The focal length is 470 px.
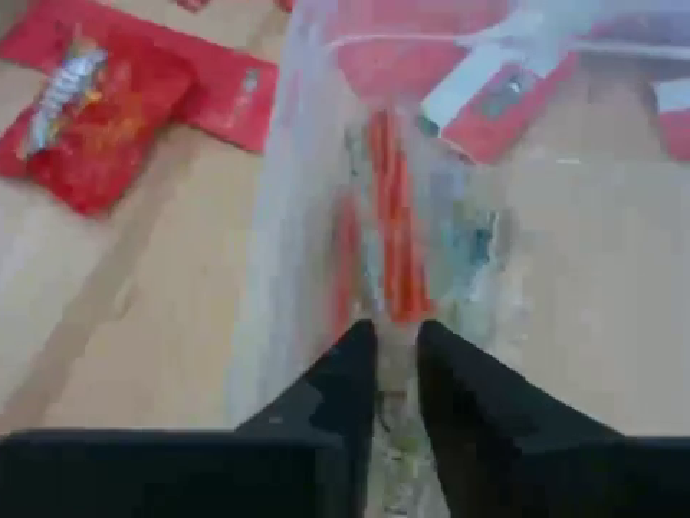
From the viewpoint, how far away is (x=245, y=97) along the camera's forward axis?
0.218 meters

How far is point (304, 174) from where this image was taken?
0.195 meters

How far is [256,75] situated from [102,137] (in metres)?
0.075

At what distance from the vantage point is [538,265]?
19.1cm

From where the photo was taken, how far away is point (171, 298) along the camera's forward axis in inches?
7.22

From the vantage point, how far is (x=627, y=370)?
176 millimetres

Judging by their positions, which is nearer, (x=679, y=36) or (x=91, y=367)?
(x=91, y=367)

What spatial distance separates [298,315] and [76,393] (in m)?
0.086

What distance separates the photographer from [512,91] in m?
0.219

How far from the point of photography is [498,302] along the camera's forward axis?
184 millimetres

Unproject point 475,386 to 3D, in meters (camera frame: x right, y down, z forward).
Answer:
(0.020, 0.019, 0.071)

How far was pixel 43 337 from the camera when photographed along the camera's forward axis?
17.7 cm

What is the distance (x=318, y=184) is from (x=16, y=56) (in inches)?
6.58

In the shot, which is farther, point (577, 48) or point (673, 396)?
point (577, 48)

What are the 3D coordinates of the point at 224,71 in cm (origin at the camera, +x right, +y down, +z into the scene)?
(-5.8, -9.0, 22.3)

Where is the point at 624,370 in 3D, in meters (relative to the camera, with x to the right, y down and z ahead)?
(0.107, 0.043, 0.176)

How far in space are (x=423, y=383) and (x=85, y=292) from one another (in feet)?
0.491

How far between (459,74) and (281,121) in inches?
3.46

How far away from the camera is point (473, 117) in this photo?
0.705ft

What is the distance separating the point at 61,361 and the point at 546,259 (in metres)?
0.195

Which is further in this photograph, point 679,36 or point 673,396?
point 679,36
